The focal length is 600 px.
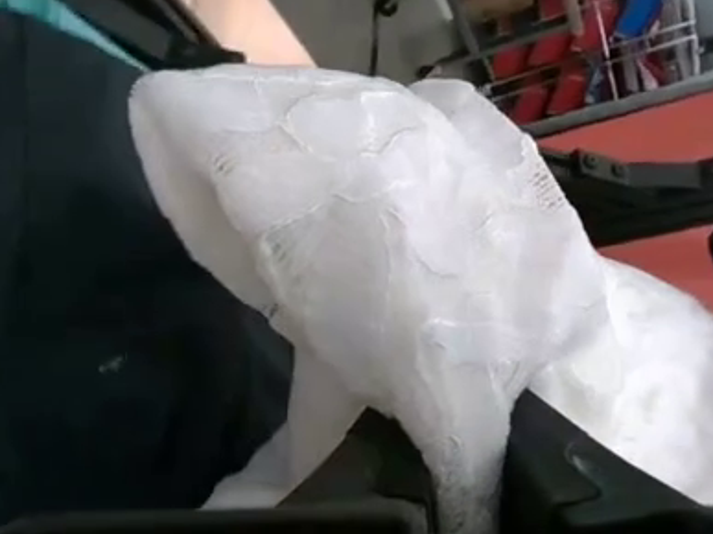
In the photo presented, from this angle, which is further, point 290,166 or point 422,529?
point 290,166

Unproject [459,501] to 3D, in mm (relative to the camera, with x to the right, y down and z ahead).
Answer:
(13, 30, 73)

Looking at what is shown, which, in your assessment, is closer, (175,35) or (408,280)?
(408,280)

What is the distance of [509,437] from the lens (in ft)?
0.241

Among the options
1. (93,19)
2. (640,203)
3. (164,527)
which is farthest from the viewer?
(640,203)

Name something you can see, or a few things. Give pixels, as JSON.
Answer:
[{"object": "lace", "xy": [409, 264]}, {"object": "black garment", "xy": [43, 354]}]

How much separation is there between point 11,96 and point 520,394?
15.6cm

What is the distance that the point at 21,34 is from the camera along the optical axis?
175 millimetres

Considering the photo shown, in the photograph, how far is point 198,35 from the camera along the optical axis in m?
0.349

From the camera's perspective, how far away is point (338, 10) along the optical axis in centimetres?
292.4

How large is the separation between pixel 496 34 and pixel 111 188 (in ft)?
14.746

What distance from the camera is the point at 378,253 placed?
0.085 metres

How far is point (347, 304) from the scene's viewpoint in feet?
0.277

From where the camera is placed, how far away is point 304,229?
3.42 inches

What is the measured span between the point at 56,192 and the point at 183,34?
8.03 inches

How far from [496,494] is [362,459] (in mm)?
19

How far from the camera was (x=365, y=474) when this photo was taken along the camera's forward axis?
6.4 cm

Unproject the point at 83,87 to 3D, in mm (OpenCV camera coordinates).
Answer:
(-78, -52, 178)
